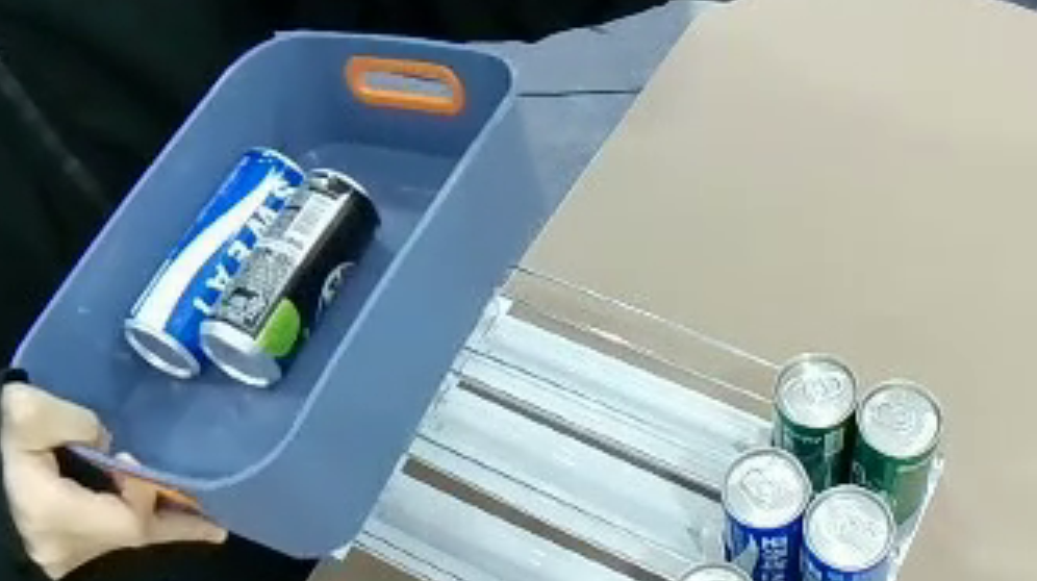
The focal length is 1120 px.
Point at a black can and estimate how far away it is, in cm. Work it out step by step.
Location: (317, 242)
Edges: (225, 373), (355, 182)
Apparent span = sqrt((355 - 225)**2 + (373 - 182)**2) = 231 px
Real span ~ 12.6 cm
Depth = focal length * real span / apparent span = 1120 * 12.6 / 231 = 61.1 cm
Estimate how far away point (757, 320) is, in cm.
86.3
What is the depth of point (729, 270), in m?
0.886
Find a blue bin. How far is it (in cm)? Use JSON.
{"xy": [288, 463], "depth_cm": 48.6}
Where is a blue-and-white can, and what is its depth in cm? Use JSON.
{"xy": [163, 323], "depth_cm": 55.6}
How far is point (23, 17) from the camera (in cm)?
54.0
